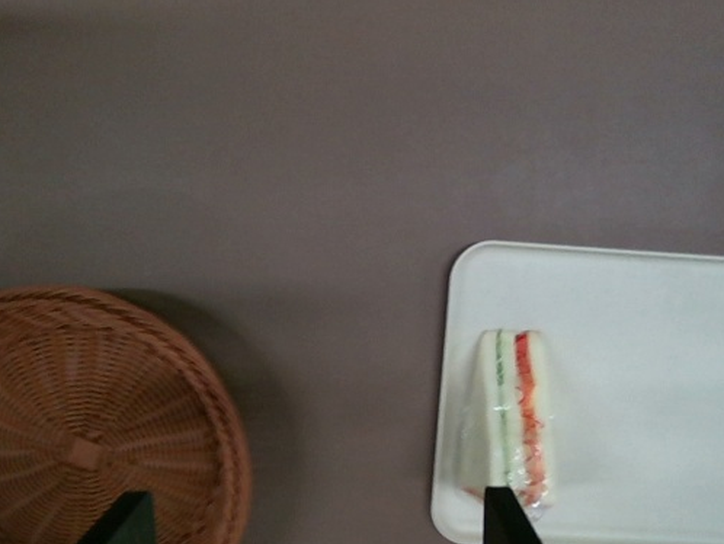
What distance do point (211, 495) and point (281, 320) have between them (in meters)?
0.162

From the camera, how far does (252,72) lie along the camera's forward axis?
1.534ft

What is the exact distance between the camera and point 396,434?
19.05 inches

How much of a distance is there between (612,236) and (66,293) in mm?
431

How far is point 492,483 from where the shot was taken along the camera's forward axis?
0.385 meters

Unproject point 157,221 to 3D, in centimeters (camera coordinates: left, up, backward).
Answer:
(16.8, 4.1, -48.0)

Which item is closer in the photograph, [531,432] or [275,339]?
[531,432]

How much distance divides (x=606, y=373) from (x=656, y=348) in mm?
47

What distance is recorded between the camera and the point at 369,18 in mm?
460

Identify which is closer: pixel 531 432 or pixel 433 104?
pixel 531 432

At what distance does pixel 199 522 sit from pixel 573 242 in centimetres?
39.7

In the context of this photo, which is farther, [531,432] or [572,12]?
[572,12]

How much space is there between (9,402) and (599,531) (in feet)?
1.716

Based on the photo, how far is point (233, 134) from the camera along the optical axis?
47.2 centimetres

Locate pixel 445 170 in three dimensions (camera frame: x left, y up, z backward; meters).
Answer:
(-0.069, 0.082, -0.464)

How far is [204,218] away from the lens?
478 millimetres

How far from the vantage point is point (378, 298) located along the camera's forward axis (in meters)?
0.476

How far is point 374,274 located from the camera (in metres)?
0.474

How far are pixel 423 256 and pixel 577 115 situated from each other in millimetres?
169

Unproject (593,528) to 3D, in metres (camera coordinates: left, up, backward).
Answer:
(-0.207, -0.229, -0.477)

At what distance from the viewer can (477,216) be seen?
1.527 feet
